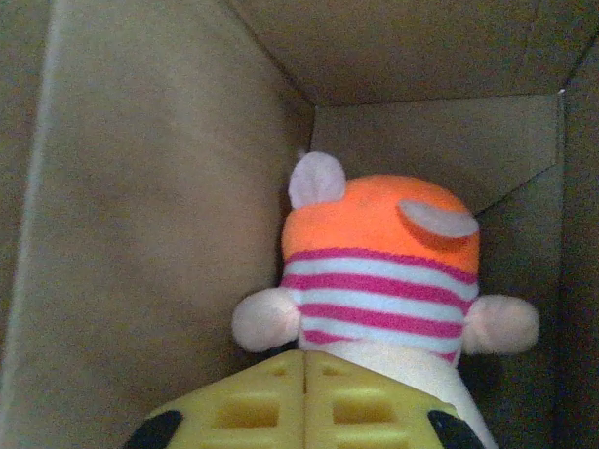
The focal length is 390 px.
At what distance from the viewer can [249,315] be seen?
0.471 feet

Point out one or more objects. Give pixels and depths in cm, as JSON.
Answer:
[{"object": "striped plush toy", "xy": [379, 270], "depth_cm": 13.3}]

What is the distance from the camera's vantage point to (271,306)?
0.144m

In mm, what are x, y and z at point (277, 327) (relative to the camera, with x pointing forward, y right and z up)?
(142, -8, -38)

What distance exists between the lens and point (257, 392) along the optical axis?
71mm

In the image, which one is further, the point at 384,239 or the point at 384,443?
the point at 384,239

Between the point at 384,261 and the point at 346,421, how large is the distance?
0.068 metres

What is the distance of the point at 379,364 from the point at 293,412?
0.066 metres

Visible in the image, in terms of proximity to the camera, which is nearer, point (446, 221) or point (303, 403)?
point (303, 403)

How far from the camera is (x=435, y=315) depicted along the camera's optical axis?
0.427 feet

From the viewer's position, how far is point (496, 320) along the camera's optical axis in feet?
0.438

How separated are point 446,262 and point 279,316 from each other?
0.207ft

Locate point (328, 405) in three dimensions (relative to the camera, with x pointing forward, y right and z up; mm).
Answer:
(66, 5, -32)

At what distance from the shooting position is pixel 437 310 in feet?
0.428

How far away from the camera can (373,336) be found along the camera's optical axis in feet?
0.426

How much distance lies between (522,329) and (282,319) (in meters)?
0.084

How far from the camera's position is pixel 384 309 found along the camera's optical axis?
0.427ft
